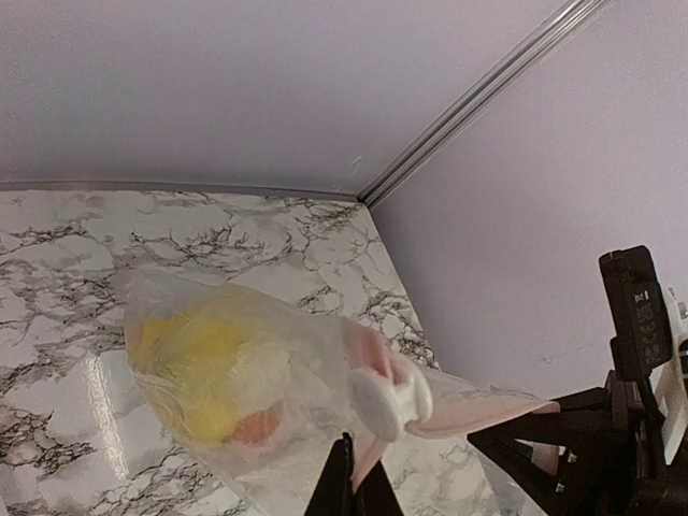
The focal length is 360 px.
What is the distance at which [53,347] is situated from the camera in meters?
0.284

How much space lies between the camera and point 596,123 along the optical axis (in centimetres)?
44.8

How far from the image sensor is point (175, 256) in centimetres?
43.4

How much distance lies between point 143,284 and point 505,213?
556 mm

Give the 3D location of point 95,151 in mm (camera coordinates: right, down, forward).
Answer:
(-332, -148, 375)

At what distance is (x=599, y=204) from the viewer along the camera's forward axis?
459mm

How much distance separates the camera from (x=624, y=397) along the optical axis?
0.140 meters

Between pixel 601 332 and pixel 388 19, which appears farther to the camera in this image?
pixel 601 332

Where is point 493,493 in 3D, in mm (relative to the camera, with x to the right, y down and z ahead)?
(267, 426, 549)

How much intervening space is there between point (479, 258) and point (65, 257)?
0.627 m

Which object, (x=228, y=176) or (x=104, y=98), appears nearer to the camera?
(x=104, y=98)

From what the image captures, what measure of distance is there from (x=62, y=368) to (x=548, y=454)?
421mm

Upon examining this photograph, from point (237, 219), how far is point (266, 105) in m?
0.175

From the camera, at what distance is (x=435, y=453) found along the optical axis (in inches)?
20.64

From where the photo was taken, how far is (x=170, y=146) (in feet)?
1.432

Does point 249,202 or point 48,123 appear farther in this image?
point 249,202

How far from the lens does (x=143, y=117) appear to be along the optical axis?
374 millimetres
